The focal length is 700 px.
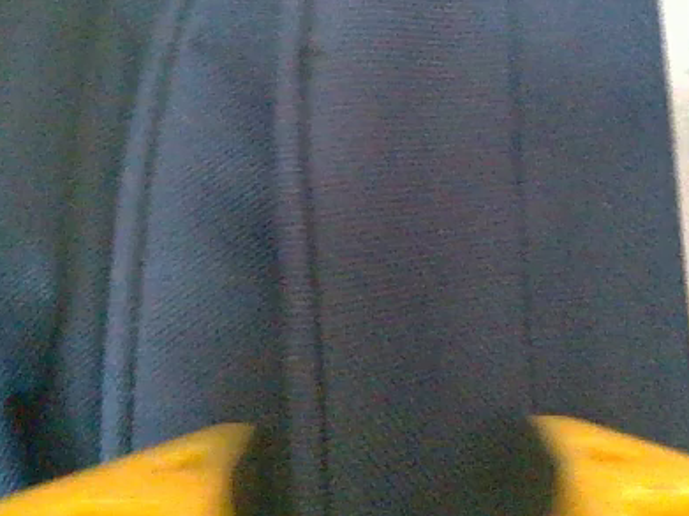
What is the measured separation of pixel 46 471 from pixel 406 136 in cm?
6.9

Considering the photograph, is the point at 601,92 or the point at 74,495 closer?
the point at 74,495

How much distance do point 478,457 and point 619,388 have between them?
0.023 meters

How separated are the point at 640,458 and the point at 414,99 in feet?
0.167

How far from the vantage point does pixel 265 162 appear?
3.46 inches

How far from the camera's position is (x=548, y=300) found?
0.098 metres

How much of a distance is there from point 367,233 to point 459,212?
1.4 centimetres

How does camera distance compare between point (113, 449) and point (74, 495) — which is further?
point (113, 449)

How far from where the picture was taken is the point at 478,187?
0.313 feet

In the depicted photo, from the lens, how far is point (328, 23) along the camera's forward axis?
0.285 feet

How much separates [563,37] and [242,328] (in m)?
0.061

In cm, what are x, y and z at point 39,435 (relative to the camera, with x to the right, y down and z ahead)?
(-4.3, 2.5, 10.1)

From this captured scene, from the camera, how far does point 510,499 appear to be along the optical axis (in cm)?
9.5

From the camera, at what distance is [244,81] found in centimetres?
8.9

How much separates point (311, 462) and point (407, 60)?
0.052 m

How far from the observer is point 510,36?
0.095 meters

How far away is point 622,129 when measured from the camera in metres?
0.098

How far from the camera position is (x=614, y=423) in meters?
0.097

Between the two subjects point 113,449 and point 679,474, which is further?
point 113,449

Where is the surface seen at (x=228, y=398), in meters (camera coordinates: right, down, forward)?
(-0.015, 0.018, 0.094)

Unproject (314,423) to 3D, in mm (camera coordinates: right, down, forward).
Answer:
(-4, 20, 86)
